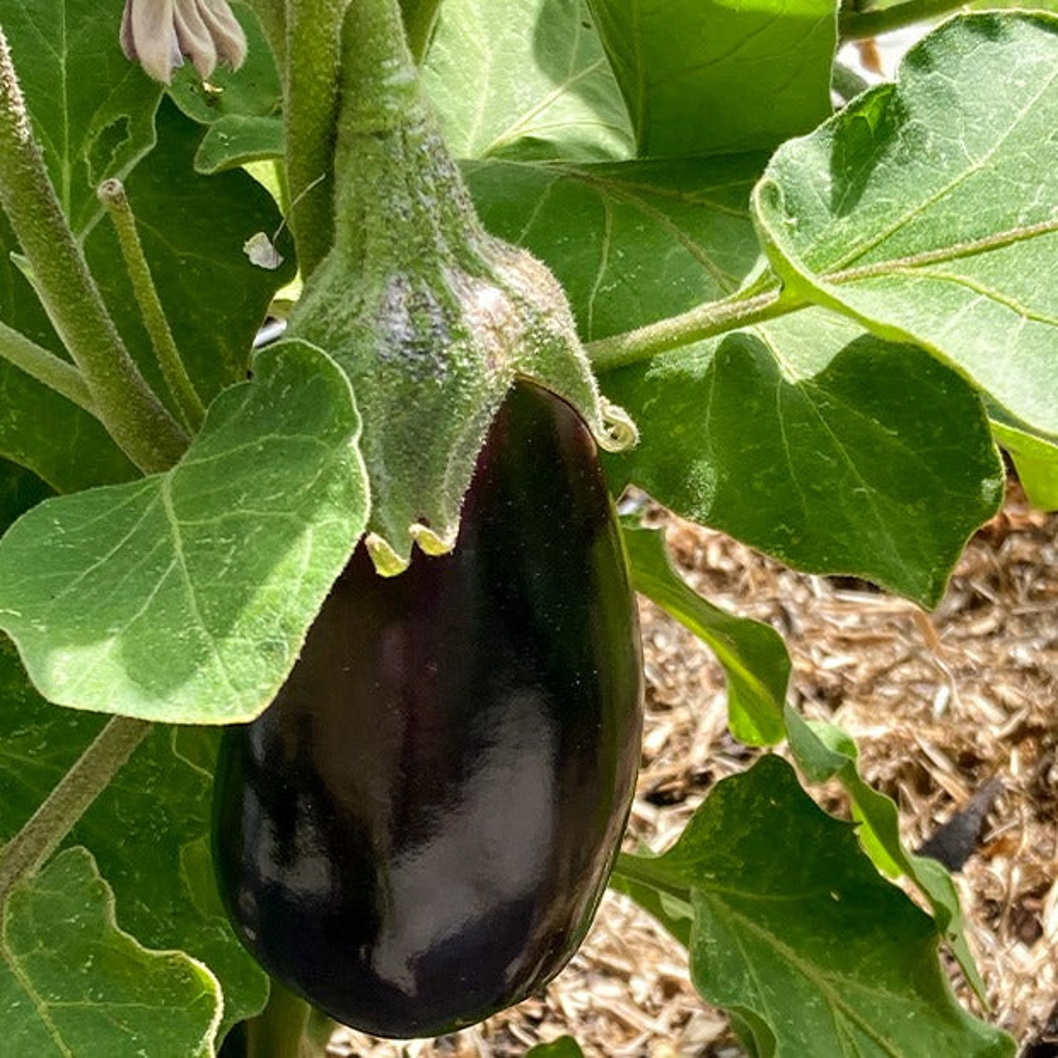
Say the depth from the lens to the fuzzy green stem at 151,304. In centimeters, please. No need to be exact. 62 centimeters
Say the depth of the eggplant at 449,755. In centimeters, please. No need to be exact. 61 centimeters
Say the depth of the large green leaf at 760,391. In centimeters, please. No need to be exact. 70 centimeters
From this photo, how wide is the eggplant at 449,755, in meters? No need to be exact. 0.08 meters
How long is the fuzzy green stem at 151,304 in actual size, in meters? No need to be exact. 0.06 meters
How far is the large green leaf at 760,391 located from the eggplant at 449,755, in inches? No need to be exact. 6 inches
